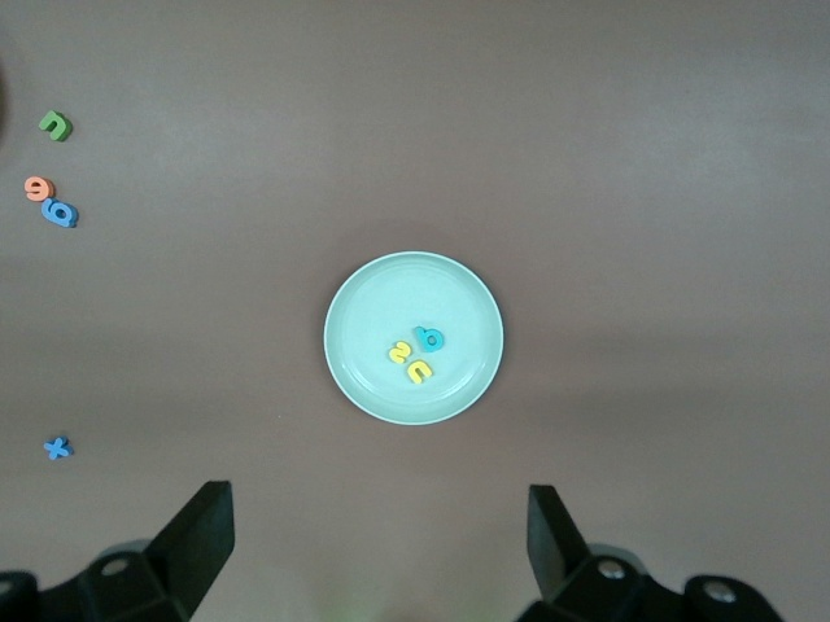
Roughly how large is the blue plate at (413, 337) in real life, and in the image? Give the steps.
Real size: about 19.8 cm
Edges: (324, 338), (502, 338)
Size in the image = 502 - 324 = 178 px
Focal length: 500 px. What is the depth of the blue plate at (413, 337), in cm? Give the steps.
Distance = focal length * real size / size in the image = 500 * 19.8 / 178 = 55.6 cm
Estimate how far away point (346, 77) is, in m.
0.527
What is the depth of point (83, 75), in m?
0.526
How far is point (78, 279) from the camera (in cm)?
56.7
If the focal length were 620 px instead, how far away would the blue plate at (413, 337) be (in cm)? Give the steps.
Distance = focal length * real size / size in the image = 620 * 19.8 / 178 = 69.0 cm
